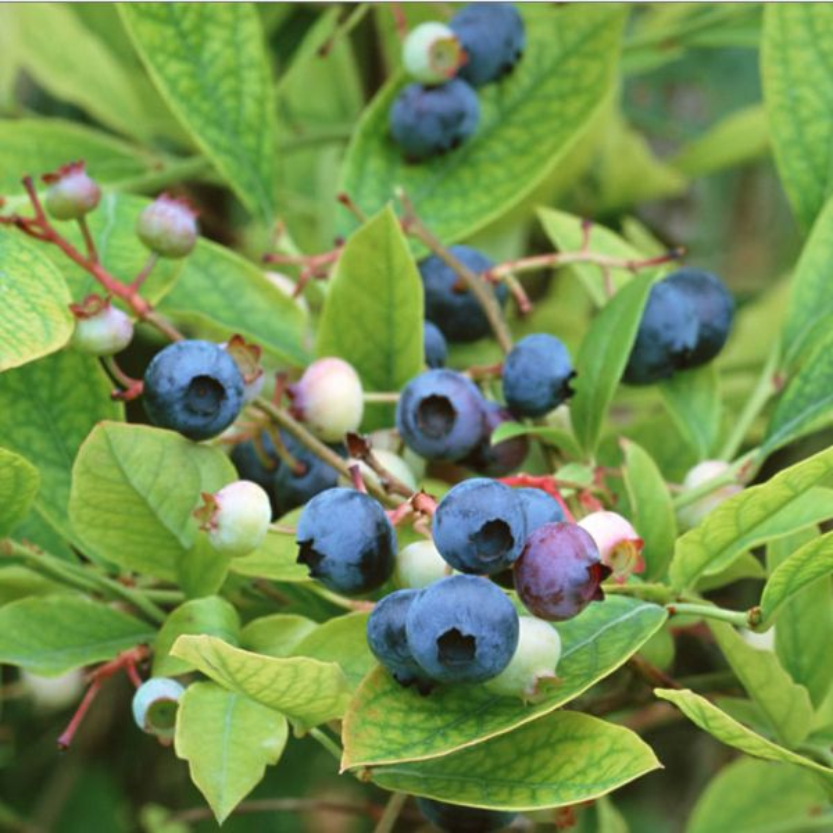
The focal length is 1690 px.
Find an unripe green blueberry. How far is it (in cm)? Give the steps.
Position in the image: (529, 661)
Edges: (510, 696), (550, 625)
Span in pixels = √((550 - 510)² + (696 - 625)²) = 81 px
Actual span ≈ 1.1 cm
Depth = focal length × actual span / span in pixels = 1690 × 1.1 / 81 = 23.0 cm
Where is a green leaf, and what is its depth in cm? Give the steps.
Position in the image: (483, 710)
Edges: (345, 751), (664, 621)
Span in pixels = √((664 - 345)² + (751 - 621)²) = 344 px
Actual span ≈ 4.6 cm
Depth = focal length × actual span / span in pixels = 1690 × 4.6 / 344 = 22.6 cm
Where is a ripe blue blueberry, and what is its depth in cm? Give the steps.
Position in the image: (463, 629)
Edges: (407, 619), (517, 639)
Span in pixels = √((517 - 407)² + (639 - 619)²) = 112 px
Actual span ≈ 1.4 cm
Depth = focal length × actual span / span in pixels = 1690 × 1.4 / 112 = 21.1 cm
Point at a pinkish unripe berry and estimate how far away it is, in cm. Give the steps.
Position in the image: (328, 399)
Edges: (321, 358), (335, 442)
Span in pixels = √((335 - 321)² + (442 - 358)²) = 85 px
Actual span ≈ 1.3 cm
Depth = focal length × actual span / span in pixels = 1690 × 1.3 / 85 = 25.8 cm
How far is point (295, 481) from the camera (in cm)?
27.2
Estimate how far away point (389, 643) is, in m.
0.22
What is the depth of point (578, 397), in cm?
28.3
